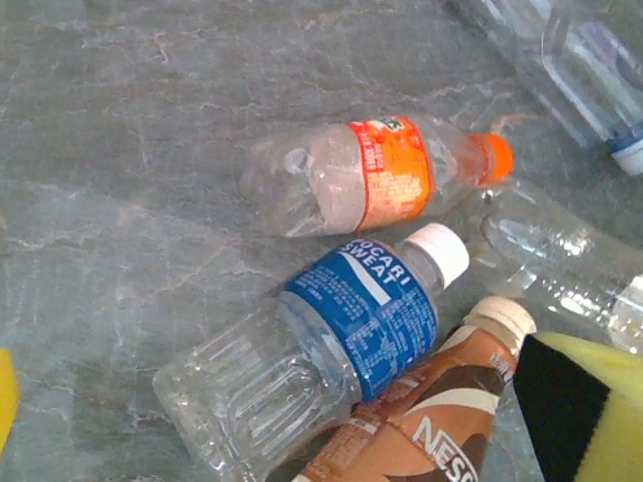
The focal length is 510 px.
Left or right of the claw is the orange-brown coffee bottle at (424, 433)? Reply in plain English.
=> From the hand's current position, the orange-brown coffee bottle at (424, 433) is to the right.
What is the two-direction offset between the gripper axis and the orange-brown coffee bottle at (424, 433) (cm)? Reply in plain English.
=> The alignment correction needed for the orange-brown coffee bottle at (424, 433) in the tool frame is 6.7 cm to the right and 11.9 cm down.
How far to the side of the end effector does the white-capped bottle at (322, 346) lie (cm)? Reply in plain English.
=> The lateral move that lines the hand up with the white-capped bottle at (322, 346) is 2.5 cm to the right.
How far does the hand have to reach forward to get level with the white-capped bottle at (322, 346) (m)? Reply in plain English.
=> Measured along the approach axis, the fingertips are short of the white-capped bottle at (322, 346) by 0.090 m.
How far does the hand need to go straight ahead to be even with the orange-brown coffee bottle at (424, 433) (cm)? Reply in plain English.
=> The approach-axis offset between the TCP and the orange-brown coffee bottle at (424, 433) is 7.5 cm.
